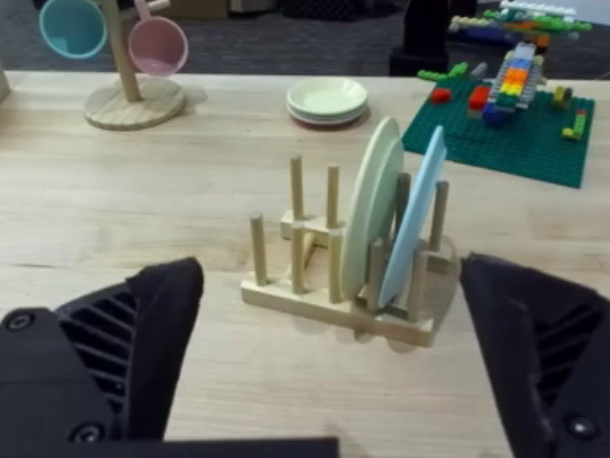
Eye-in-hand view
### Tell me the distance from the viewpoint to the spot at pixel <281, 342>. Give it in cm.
The depth is 36.0 centimeters.

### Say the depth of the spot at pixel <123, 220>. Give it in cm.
45.9 centimeters or so.

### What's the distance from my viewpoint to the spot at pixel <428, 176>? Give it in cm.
The spot at pixel <428, 176> sits about 29.6 centimeters away.

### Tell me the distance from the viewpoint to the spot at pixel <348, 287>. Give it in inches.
It's about 12.8 inches away.

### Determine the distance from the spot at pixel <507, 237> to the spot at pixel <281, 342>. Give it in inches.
7.5 inches or so.

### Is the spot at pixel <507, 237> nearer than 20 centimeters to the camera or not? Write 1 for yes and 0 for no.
0

